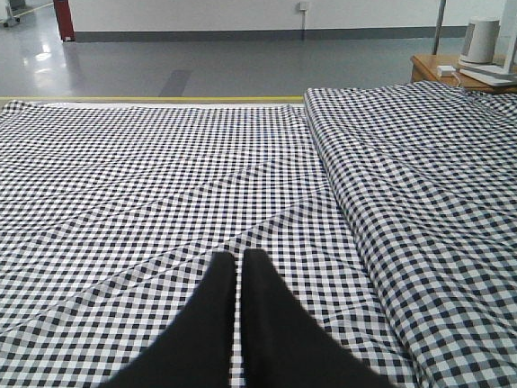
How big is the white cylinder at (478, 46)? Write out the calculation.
Real span ≈ 18.2 cm
Opposite edges: (475, 63), (485, 18)
Span in pixels = √((485 - 475)² + (63 - 18)²) = 46 px
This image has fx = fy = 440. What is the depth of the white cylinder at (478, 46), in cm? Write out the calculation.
Distance = focal length · real span / span in pixels = 440 · 18.2 / 46 = 174.1 cm
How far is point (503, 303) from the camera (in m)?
0.593
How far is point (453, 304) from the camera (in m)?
0.590
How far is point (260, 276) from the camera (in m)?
0.100
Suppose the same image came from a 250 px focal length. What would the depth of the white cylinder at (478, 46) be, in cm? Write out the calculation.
Distance = focal length · real span / span in pixels = 250 · 18.2 / 46 = 98.9 cm
